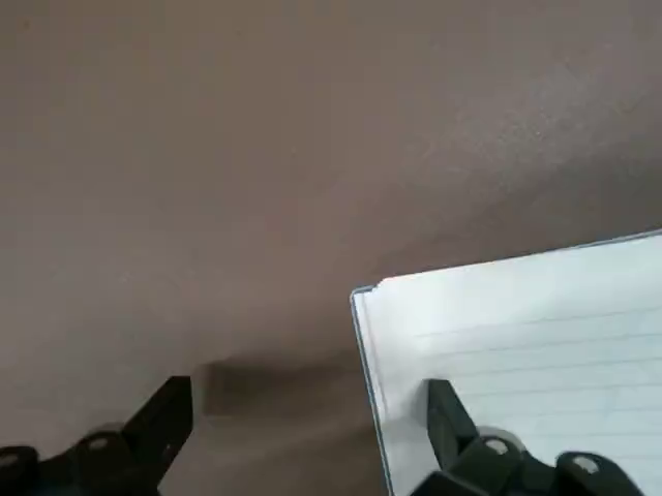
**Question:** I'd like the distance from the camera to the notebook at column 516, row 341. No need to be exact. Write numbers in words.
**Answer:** one hundred forty millimetres

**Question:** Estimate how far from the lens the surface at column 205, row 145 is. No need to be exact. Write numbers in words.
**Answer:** one hundred fifty-eight millimetres

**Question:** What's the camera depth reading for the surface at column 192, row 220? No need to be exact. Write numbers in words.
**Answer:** one hundred fifty-nine millimetres

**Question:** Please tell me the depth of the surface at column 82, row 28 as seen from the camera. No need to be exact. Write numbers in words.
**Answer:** one hundred sixty-two millimetres

